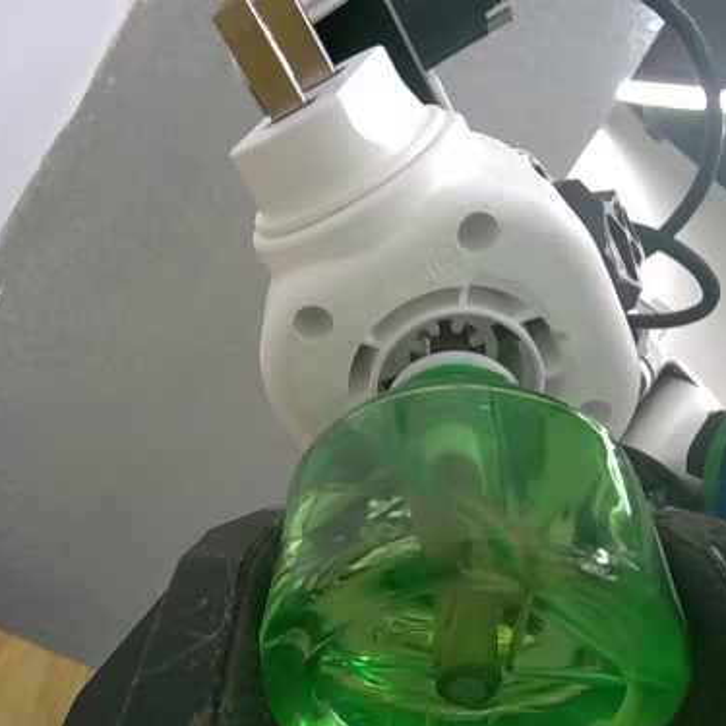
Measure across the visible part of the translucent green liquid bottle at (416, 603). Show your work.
True span ~ 4.1 cm
Opposite edges: (262, 651), (652, 530)
Apparent span = sqrt((652 - 262)**2 + (651 - 530)**2) = 408 px
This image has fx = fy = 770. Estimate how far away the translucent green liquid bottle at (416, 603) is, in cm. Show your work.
Distance = focal length * true span / apparent span = 770 * 4.1 / 408 = 7.7 cm
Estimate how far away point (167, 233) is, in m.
0.581
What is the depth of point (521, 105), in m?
0.640
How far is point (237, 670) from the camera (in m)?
0.068
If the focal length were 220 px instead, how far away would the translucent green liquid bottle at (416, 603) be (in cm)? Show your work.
Distance = focal length * true span / apparent span = 220 * 4.1 / 408 = 2.2 cm
